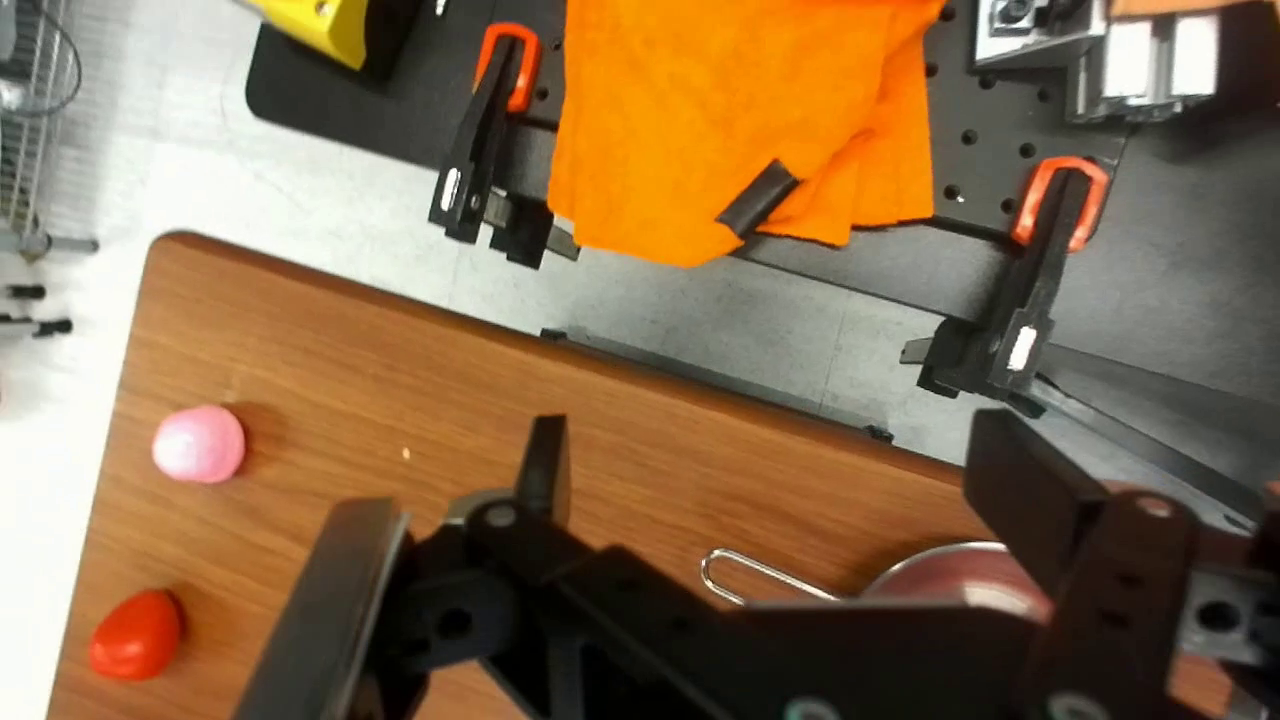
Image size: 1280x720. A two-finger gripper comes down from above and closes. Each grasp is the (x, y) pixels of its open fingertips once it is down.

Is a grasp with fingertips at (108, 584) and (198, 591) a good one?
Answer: No

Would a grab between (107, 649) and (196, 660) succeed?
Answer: Yes

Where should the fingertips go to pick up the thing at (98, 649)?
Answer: [[128, 573], [151, 691]]

